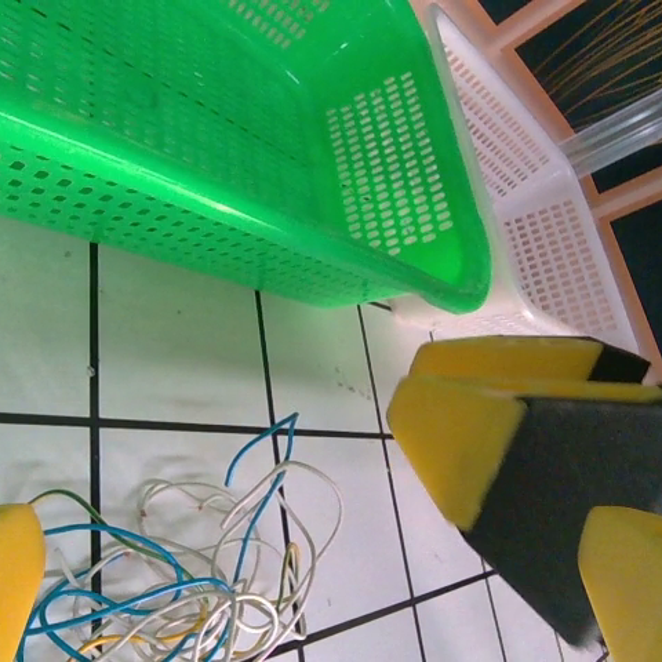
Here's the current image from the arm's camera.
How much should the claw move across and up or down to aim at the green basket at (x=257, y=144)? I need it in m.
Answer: Left: 0.032 metres; up: 0.026 metres.
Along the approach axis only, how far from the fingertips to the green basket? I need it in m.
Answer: 0.302 metres.
